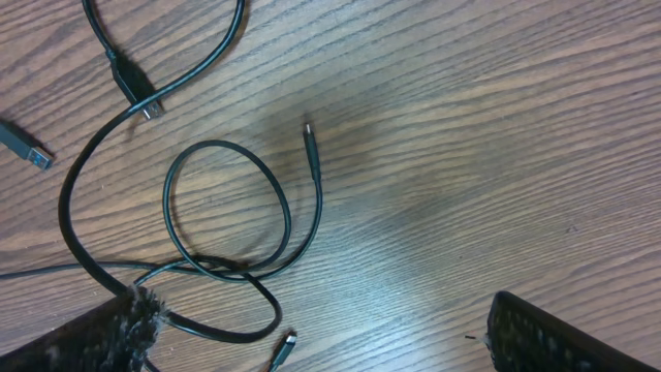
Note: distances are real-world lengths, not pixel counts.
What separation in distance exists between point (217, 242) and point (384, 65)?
177 millimetres

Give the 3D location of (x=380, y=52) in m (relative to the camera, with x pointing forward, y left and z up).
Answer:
(0.220, -0.035, 0.087)

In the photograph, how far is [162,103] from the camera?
229mm

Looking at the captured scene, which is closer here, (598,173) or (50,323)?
(598,173)

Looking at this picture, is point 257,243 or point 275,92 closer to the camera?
point 275,92

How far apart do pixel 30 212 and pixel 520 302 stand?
318mm

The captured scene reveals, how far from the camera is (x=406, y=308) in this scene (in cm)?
27.2

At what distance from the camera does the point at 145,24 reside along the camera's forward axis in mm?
216

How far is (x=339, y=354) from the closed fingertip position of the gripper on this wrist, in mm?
219

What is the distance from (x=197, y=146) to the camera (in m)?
0.223

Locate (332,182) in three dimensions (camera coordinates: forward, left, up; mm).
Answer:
(244, -3, 2)

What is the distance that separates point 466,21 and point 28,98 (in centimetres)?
29.9

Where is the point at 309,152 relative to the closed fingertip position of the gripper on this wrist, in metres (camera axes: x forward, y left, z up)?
(0.139, 0.012, 0.057)

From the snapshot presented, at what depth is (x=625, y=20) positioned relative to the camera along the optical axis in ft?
0.706

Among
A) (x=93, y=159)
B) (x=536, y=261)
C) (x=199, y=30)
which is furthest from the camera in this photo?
(x=536, y=261)

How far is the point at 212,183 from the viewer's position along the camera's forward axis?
0.244m

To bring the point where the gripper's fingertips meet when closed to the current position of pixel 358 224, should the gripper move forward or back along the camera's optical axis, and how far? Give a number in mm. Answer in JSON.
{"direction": "forward", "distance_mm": 157}

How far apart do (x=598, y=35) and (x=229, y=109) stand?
0.249 metres

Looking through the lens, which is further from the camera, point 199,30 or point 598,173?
point 598,173

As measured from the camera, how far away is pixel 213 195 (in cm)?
24.6

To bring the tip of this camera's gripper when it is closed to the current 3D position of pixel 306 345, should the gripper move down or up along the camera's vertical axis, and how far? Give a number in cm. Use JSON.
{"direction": "down", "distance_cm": 10.1}

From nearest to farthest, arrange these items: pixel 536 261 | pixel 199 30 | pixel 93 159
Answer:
1. pixel 199 30
2. pixel 93 159
3. pixel 536 261

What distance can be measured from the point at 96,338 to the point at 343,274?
0.205 metres

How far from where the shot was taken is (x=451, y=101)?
0.229m

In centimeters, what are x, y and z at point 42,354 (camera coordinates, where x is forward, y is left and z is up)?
(6.0, 5.1, -3.1)

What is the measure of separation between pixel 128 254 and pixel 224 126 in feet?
0.423

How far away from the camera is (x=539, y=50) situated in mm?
220
